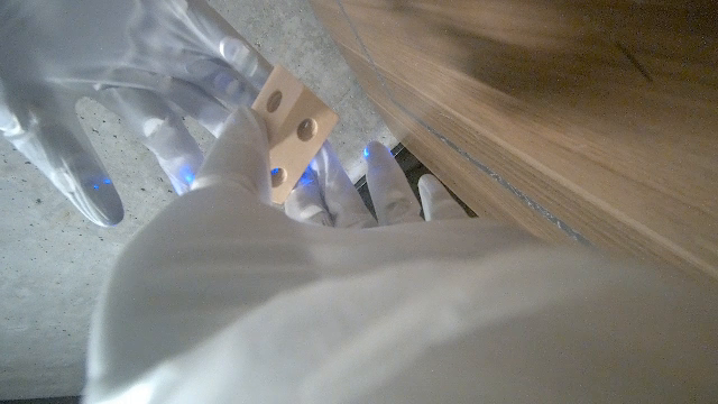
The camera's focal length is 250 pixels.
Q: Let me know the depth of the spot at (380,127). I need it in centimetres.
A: 79.4 cm.
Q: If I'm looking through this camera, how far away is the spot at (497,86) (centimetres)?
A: 18.5 cm.
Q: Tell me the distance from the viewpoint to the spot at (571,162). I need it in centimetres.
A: 17.3 cm.
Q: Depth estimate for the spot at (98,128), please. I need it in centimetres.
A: 52.6 cm.
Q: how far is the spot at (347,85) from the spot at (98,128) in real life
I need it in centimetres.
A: 55.8 cm.
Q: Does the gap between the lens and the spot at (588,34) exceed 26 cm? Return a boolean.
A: False
